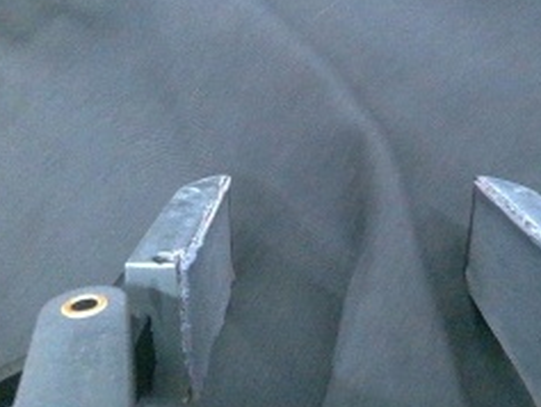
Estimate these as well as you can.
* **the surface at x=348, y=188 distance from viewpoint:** 121 millimetres
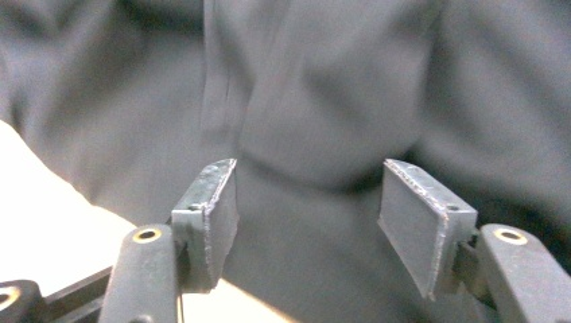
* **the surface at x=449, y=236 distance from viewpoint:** 67 millimetres
